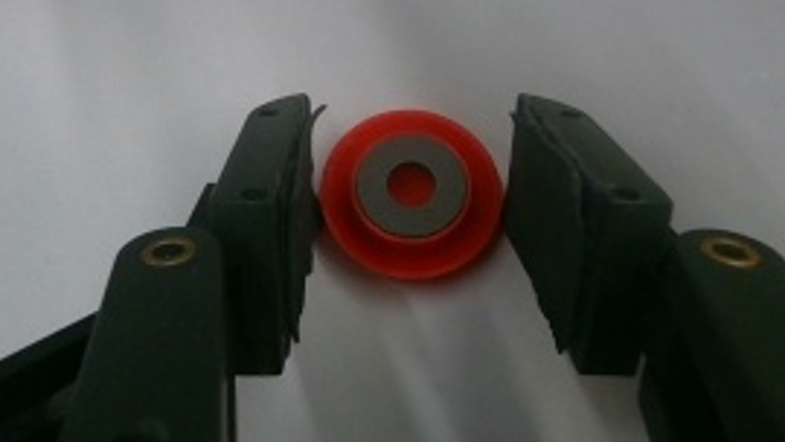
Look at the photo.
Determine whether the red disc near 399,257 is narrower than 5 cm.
Yes.
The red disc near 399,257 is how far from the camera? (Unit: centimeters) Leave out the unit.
10.0
